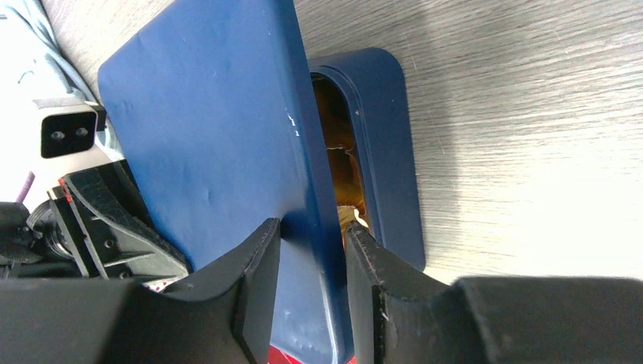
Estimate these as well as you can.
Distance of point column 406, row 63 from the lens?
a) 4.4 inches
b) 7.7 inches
b
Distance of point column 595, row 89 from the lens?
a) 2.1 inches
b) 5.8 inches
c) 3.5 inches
b
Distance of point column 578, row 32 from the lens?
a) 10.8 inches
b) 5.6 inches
b
